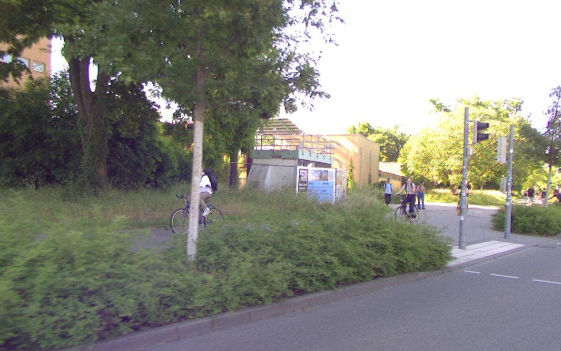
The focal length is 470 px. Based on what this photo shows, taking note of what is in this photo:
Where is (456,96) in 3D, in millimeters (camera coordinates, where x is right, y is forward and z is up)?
(19039, 53791, 8219)

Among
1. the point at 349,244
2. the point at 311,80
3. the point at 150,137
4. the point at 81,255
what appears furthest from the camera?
the point at 150,137

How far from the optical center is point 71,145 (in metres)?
20.8

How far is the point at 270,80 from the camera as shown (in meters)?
6.09

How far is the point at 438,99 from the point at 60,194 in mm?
50952

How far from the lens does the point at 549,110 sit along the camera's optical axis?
20.5m

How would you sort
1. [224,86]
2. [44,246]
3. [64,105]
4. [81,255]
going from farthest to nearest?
[64,105]
[224,86]
[81,255]
[44,246]

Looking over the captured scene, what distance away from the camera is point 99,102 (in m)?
12.0

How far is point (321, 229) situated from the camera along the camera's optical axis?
23.4ft

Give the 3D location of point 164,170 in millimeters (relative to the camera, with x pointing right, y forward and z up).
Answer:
(-6067, 24164, 246)

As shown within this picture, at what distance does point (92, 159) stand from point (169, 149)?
8.48 meters

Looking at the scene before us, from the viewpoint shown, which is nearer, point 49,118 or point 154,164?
point 49,118

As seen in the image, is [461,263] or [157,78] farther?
[461,263]

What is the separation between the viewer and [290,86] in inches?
248

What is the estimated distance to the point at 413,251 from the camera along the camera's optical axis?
8221mm

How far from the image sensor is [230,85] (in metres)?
5.70

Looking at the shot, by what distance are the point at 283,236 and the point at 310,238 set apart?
60 cm

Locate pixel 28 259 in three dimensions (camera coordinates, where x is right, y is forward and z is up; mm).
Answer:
(-2316, 4143, -745)

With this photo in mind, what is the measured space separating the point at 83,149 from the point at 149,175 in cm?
685

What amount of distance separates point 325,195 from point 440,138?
22.1m

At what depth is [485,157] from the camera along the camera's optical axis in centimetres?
3814

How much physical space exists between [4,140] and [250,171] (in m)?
11.7

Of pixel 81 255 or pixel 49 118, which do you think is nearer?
pixel 81 255
